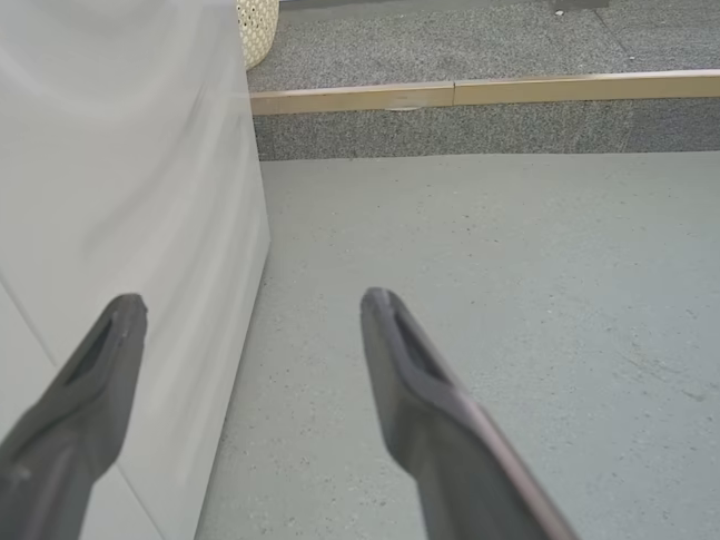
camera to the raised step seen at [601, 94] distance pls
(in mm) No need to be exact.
Looks like 813 mm.

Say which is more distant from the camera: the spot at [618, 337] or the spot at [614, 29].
Looks like the spot at [614, 29].

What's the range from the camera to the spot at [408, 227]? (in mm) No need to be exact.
Around 766 mm.

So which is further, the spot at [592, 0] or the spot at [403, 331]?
The more distant is the spot at [592, 0].

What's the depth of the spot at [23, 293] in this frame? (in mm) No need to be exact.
About 211 mm from the camera.

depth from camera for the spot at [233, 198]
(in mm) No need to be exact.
531 mm from the camera.

